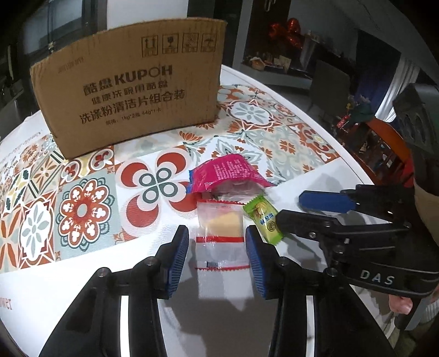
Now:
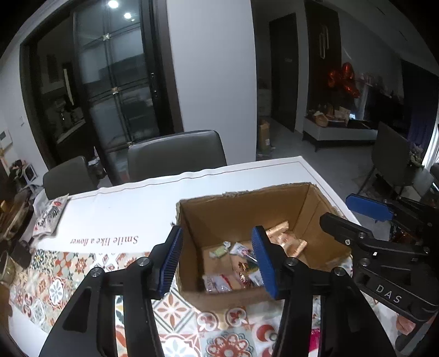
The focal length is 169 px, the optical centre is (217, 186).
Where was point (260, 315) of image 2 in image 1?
[130, 153]
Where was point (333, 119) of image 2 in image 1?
[271, 64]
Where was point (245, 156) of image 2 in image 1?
hidden
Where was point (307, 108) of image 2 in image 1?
[244, 55]
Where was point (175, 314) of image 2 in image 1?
[45, 174]
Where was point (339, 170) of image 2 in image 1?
hidden
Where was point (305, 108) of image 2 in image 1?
[242, 55]
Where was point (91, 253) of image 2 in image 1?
[6, 163]
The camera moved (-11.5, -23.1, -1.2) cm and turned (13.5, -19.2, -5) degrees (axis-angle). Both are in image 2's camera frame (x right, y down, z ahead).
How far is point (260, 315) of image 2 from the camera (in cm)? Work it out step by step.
Same point in image 1: (130, 153)
Lens distortion: too large to triangulate
Estimated depth ≈ 23.1 cm
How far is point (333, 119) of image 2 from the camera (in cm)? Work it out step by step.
Same point in image 1: (271, 64)
Lens distortion: too large to triangulate
Estimated depth ≈ 180.8 cm
